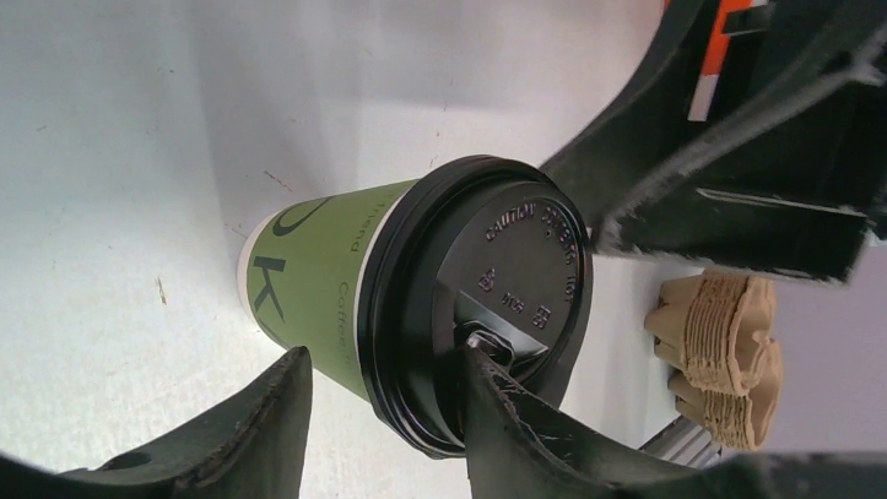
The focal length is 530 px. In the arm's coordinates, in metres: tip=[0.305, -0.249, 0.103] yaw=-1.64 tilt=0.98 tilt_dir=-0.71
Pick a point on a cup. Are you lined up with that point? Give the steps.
Cup: at (395, 272)
Where the gripper would land if lowered straight down: (383, 358)
Error right in the picture: about -0.007 m (as if seen from straight overhead; perspective puts the point's pixel right of the landing spot)
Error up in the picture: about 0.027 m
Picture right, in the arm's axes = (cos(yaw), sin(yaw)) = (cos(-1.64), sin(-1.64)) = (-0.069, -0.998)
Picture up, in the arm's axes = (-sin(yaw), cos(yaw)) = (0.998, -0.069)
Move = error right * picture right + error up * picture up = -0.007 * (-0.069, -0.998) + 0.027 * (0.998, -0.069) = (0.027, 0.005) m
Target = tip + move = (0.305, -0.249) + (0.027, 0.005) = (0.332, -0.244) m
Distance to move = sqrt(0.027^2 + 0.005^2) = 0.027 m
Lined up (within 0.02 m)? 0.027 >= 0.02, so no
